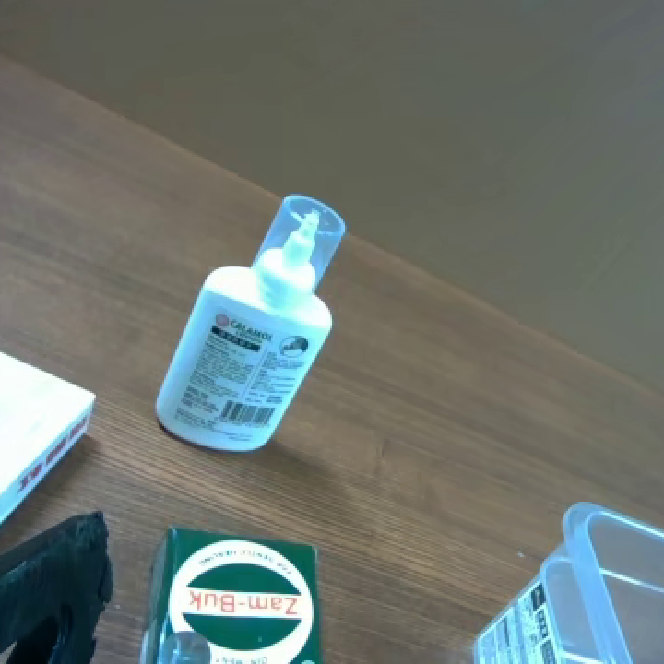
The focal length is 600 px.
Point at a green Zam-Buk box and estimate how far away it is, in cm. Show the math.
Position in the image: (235, 583)
Edges: (152, 595), (316, 595)
Size in pixels = 316 - 152 = 164 px
Physical size ≈ 6.3 cm
Depth = focal length × physical size / size in pixels = 600 × 6.3 / 164 = 23.0 cm
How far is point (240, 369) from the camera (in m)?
0.284
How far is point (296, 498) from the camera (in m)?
0.318
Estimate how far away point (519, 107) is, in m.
0.543
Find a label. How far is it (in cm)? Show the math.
Position in the image: (255, 360)
Edges: (197, 361), (290, 397)
Size in pixels = √((290 - 197)² + (397 - 361)²) = 100 px
Physical size ≈ 4.8 cm
Depth = focal length × physical size / size in pixels = 600 × 4.8 / 100 = 28.8 cm
